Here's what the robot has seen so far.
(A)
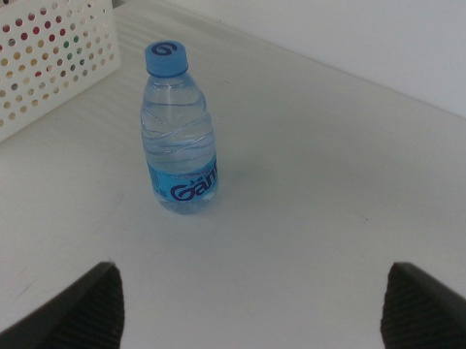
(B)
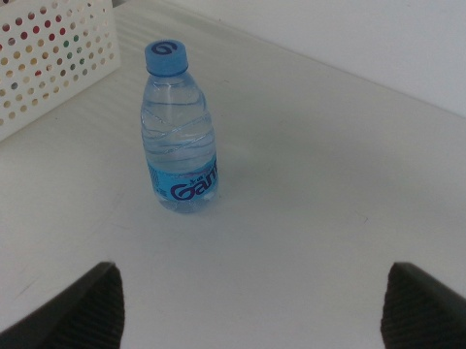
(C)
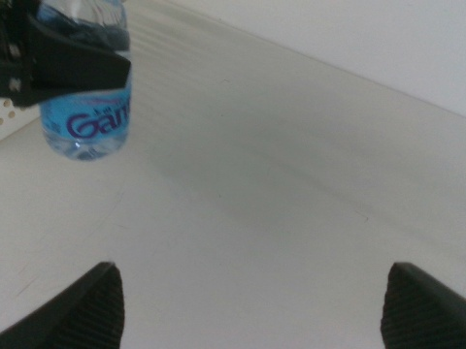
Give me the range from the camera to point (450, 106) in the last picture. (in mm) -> 532mm
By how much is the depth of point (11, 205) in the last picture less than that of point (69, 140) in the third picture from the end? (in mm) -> 68mm
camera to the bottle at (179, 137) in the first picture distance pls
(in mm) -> 357mm
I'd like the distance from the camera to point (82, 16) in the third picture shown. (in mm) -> 266mm
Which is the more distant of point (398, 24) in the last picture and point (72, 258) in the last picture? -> point (398, 24) in the last picture
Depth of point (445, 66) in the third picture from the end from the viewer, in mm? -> 506mm
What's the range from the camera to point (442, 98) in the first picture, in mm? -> 531mm
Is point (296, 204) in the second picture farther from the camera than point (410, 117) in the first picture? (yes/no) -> no
